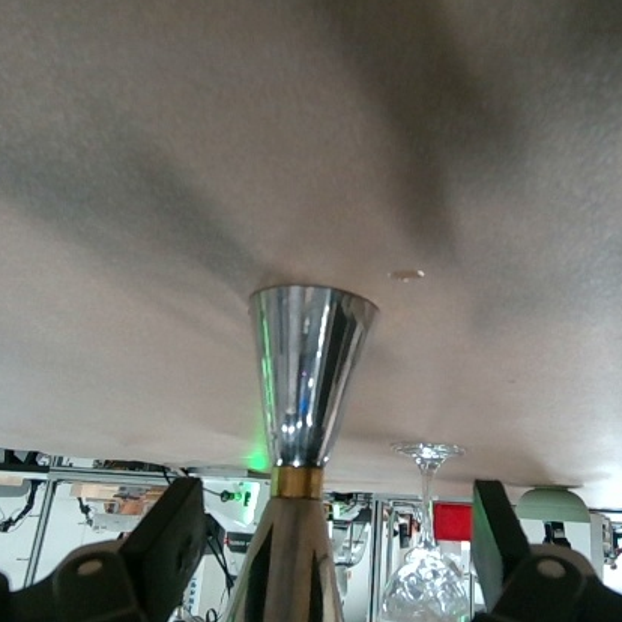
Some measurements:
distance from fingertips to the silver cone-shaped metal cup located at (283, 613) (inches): 1.1
